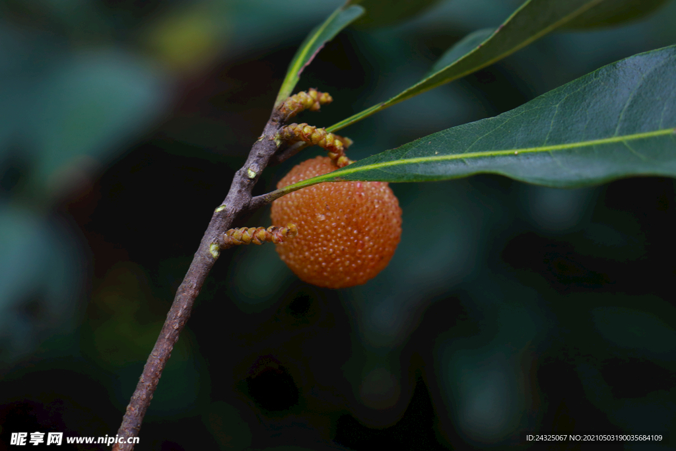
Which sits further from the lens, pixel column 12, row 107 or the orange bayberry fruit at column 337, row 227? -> That would be pixel column 12, row 107.
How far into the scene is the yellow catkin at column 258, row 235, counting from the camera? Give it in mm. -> 53 mm from the camera.
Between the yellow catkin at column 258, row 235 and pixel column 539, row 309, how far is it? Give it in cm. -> Close to 6.3 cm.
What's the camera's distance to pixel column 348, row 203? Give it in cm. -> That's 6.2 cm.
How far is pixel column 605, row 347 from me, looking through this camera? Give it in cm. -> Close to 9.2 cm.
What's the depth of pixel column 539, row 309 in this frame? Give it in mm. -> Close to 92 mm.
